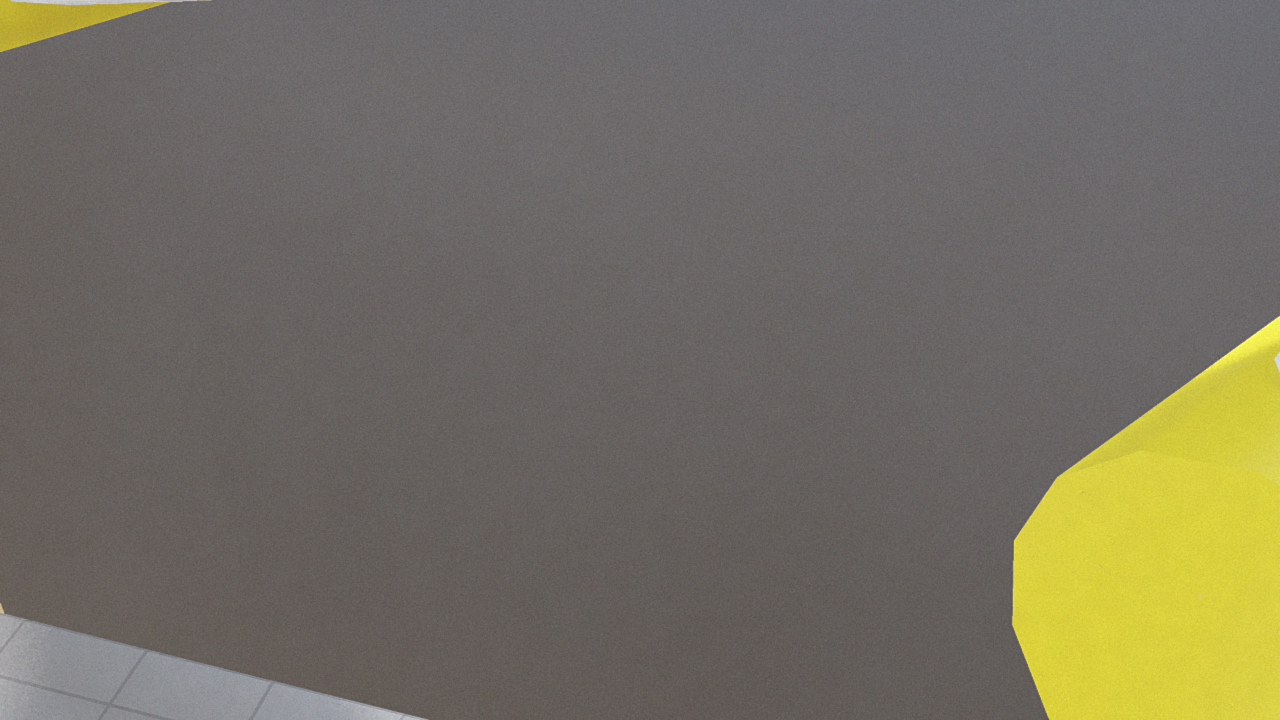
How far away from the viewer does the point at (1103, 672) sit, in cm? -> around 18.6 cm
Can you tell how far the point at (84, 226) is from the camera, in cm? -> around 65.0 cm
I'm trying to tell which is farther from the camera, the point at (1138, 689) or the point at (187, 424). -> the point at (187, 424)
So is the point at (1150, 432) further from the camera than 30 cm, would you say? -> nope
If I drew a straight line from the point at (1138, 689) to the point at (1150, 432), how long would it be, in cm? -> around 3.4 cm
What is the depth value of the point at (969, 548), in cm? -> around 62.7 cm
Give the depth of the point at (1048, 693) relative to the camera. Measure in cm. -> around 19.6 cm
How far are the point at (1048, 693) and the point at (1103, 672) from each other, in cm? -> around 1.2 cm
